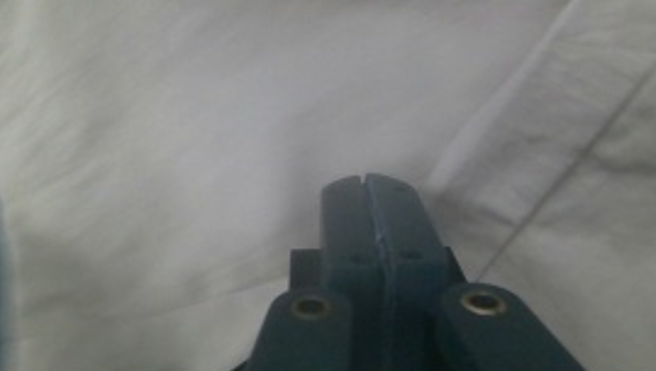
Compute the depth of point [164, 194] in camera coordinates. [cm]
13.1 centimetres
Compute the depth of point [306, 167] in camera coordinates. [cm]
12.1 centimetres
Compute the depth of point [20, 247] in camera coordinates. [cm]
13.1 centimetres
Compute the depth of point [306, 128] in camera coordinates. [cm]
12.5 centimetres
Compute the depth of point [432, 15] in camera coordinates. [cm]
14.0 centimetres
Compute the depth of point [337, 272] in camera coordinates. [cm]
7.8 centimetres
